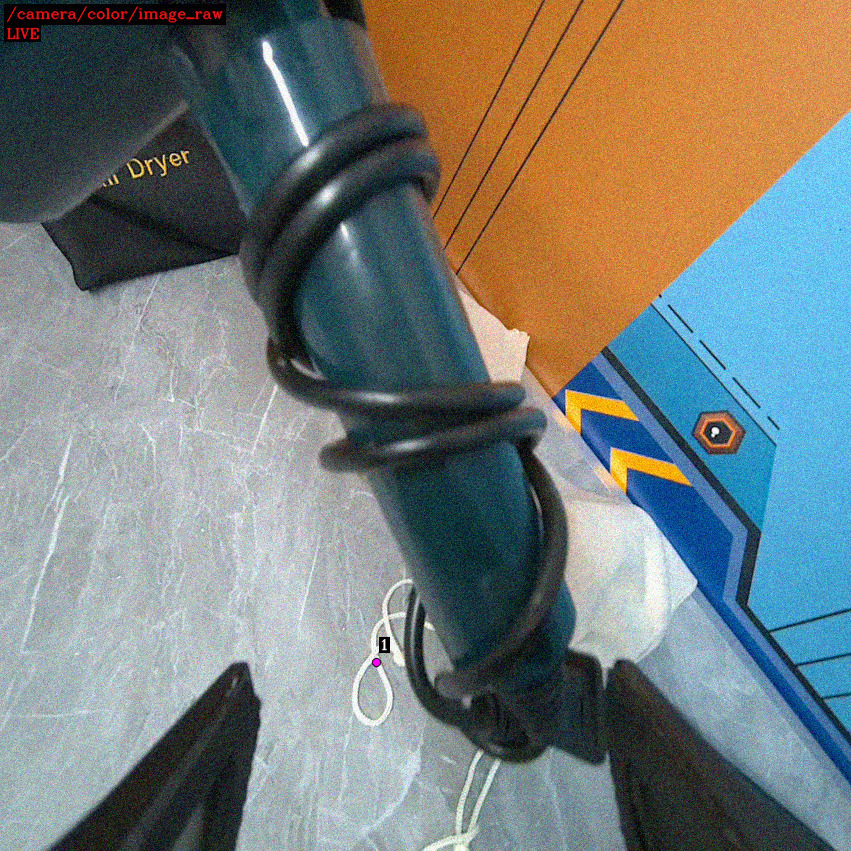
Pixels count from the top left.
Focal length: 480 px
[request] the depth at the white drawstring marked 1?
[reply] 32.8 centimeters
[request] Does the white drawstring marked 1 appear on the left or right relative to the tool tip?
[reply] left
